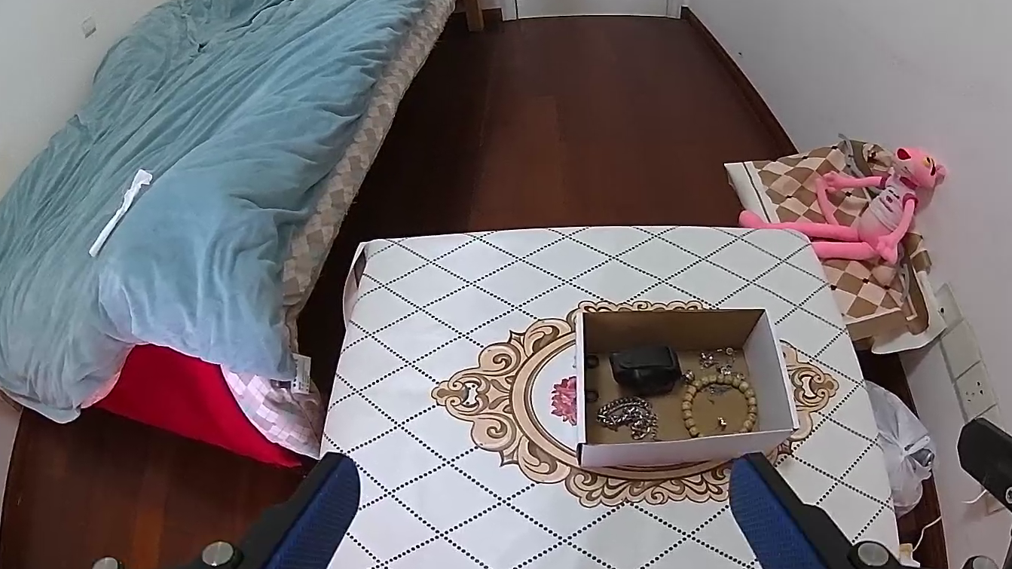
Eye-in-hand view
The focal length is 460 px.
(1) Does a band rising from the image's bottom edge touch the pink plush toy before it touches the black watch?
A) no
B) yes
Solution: A
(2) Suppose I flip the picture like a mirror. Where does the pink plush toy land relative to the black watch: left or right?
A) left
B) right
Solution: A
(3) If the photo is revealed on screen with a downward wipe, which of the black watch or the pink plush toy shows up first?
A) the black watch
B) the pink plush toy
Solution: B
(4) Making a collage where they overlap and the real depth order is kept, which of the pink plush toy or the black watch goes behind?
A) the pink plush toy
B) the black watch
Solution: A
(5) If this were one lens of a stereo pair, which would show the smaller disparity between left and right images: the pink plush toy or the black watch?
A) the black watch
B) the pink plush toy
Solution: B
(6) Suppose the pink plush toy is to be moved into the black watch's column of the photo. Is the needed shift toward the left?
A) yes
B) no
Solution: A
